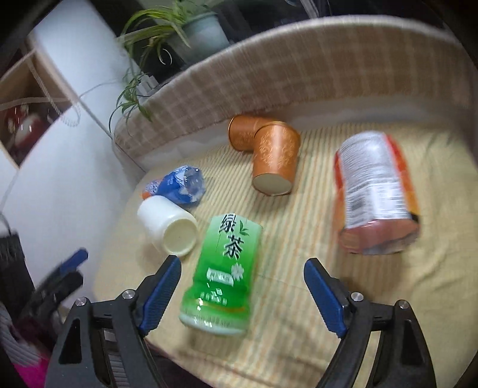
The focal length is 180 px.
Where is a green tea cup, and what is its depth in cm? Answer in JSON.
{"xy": [224, 268], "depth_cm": 15.8}
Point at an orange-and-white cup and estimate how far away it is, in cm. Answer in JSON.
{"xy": [277, 154], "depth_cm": 21.8}
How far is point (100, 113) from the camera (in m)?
0.435
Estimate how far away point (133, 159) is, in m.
0.559
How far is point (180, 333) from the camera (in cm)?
18.7
